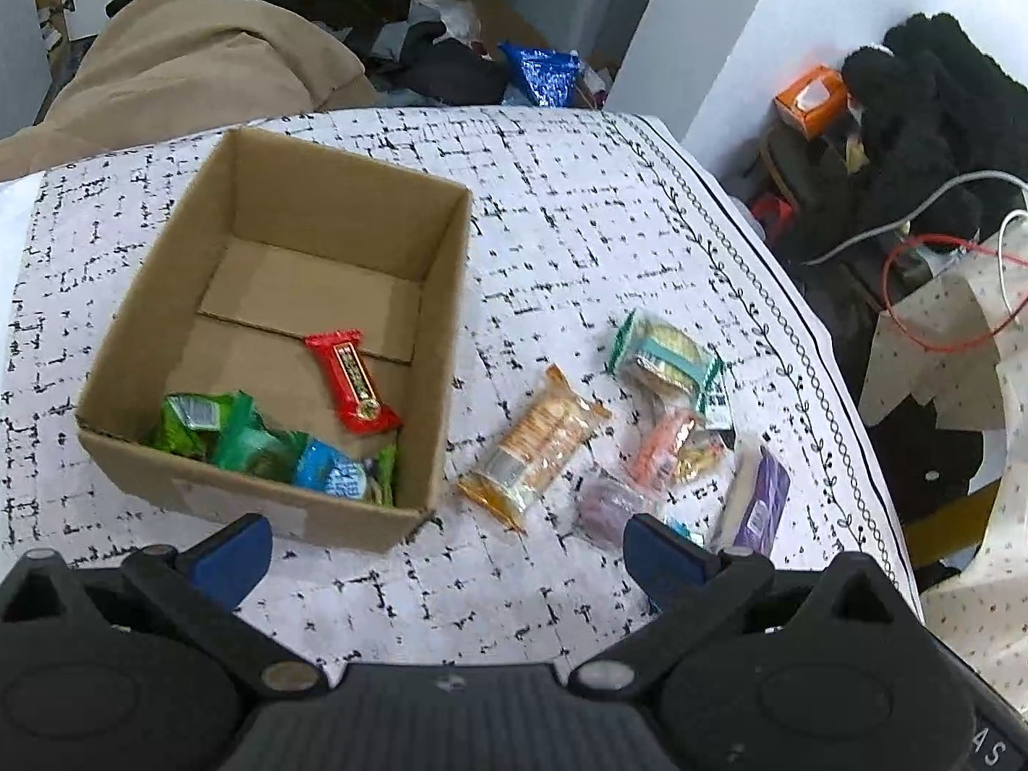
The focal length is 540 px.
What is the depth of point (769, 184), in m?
0.786
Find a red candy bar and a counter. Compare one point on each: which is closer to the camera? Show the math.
Red candy bar: pixel (354, 392), depth ≈ 30.8 cm
Counter: pixel (571, 211), depth ≈ 44.7 cm
Depths: 30.8 < 44.7
Answer: red candy bar
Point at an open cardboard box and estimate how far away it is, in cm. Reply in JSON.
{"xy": [448, 313], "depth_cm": 27.0}
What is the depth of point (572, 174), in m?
0.468
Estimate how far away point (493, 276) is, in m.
0.395
